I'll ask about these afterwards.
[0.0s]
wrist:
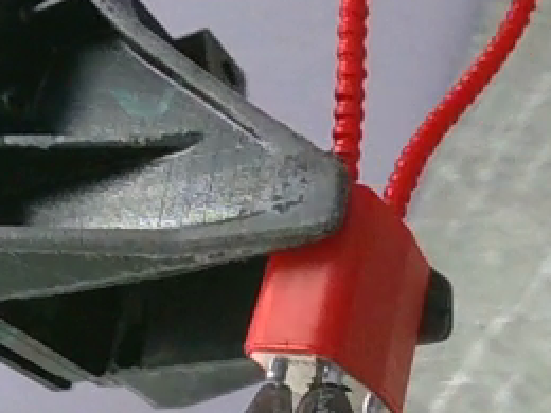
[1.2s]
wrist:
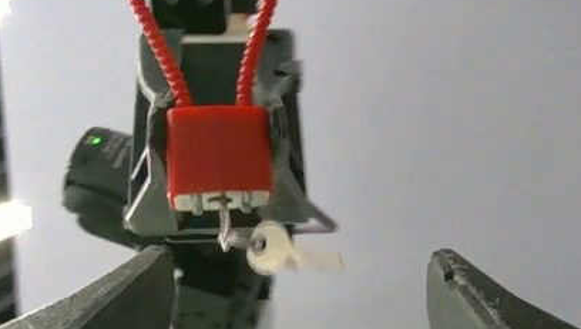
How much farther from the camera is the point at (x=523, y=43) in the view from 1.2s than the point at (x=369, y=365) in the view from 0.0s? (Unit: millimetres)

524 mm.

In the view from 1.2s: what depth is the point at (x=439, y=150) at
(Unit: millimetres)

723 mm.

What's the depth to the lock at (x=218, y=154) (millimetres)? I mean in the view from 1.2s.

200 mm.

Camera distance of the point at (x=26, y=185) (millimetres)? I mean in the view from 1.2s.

893 mm.

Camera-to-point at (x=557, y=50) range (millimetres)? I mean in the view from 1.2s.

660 mm.

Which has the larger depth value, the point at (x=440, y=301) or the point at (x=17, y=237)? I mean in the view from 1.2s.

The point at (x=17, y=237).

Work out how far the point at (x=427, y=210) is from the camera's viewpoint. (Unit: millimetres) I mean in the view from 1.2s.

748 mm.

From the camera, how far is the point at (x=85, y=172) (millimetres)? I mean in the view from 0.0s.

174 mm.

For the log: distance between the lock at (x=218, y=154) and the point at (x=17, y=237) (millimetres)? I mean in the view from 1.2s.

824 mm.

